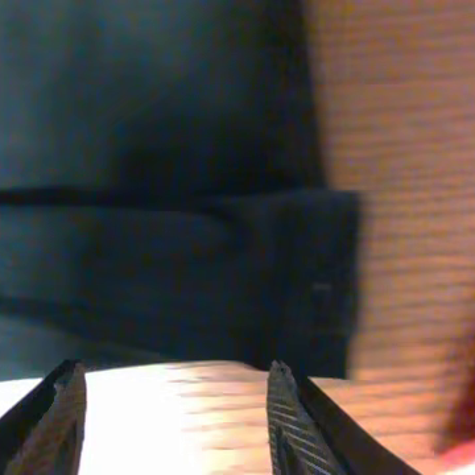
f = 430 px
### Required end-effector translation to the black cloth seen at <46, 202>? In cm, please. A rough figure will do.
left 4, up 3, forward 4

